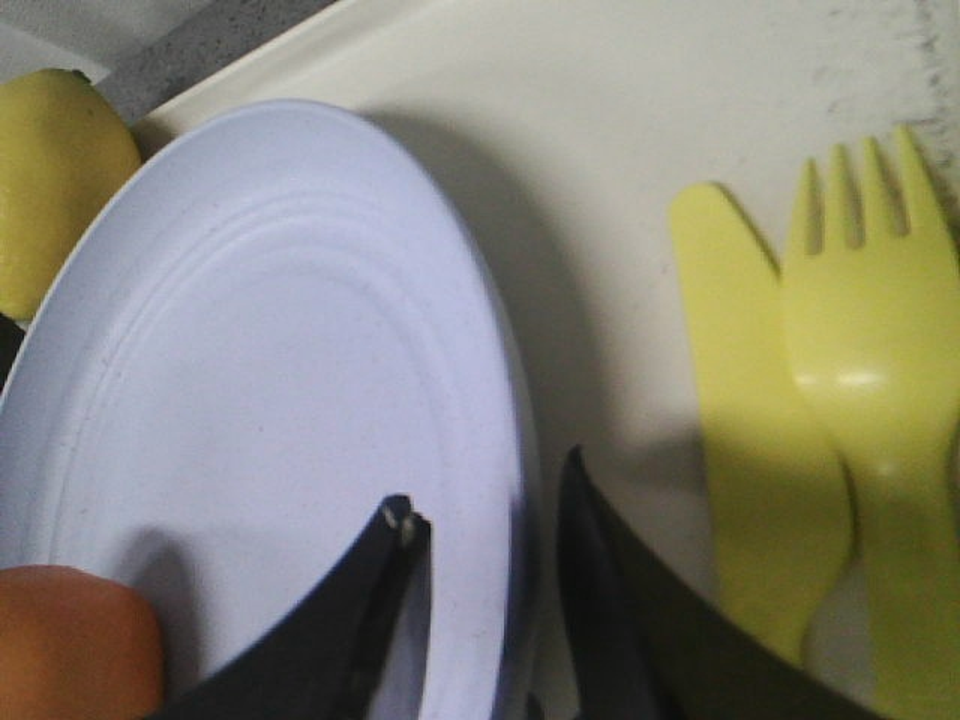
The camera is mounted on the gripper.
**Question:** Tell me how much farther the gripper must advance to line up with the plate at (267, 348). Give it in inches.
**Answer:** About 3.9 in.

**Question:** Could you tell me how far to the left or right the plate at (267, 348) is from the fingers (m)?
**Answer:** 0.063 m to the left.

